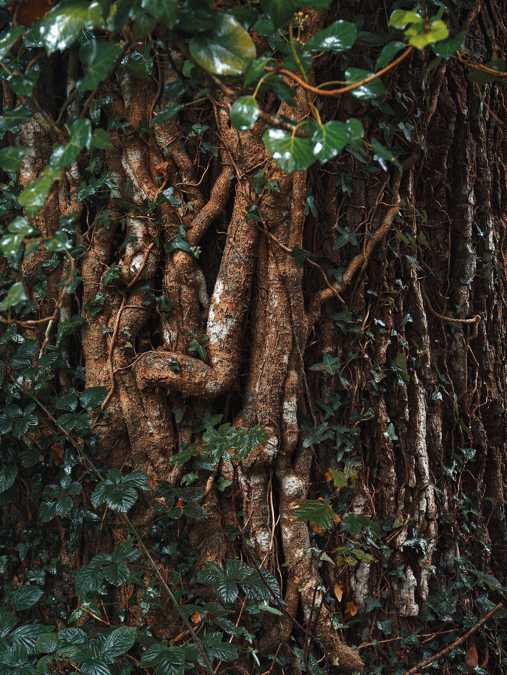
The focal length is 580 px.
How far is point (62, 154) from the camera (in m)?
0.736
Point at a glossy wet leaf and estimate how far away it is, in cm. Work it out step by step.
Pixel: (223, 47)
Edges: (191, 53), (253, 42)
Size in the image = √((253 − 191)² + (53 − 42)²) = 63 px
True size ≈ 7.8 cm
Distance from the camera = focal length × true size ÷ size in the image = 580 × 7.8 ÷ 63 = 71.8 cm
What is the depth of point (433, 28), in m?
0.724
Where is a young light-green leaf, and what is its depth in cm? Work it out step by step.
Pixel: (289, 150)
Edges: (263, 133), (312, 163)
Size in the image = √((312 − 263)² + (163 − 133)²) = 57 px
True size ≈ 7.2 cm
Distance from the camera = focal length × true size ÷ size in the image = 580 × 7.2 ÷ 57 = 73.3 cm
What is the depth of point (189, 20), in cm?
70.9
